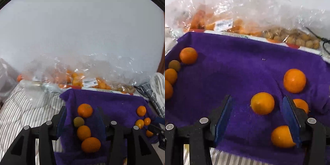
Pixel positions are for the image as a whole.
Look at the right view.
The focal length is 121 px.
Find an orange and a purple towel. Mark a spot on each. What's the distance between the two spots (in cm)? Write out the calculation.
Orange: at (262, 103), depth ≈ 16.1 cm
Purple towel: at (236, 67), depth ≈ 24.1 cm
Gap in the image plane ≈ 7.2 cm
Depth gap = 24.1 - 16.1 = 8.0 cm
Distance = sqrt(gap in the image plane^2 + depth gap^2) = sqrt(7.2^2 + 8.0^2) = 10.8 cm
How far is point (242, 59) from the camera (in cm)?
25.6
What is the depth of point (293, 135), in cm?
7.7
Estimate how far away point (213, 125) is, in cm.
7.0
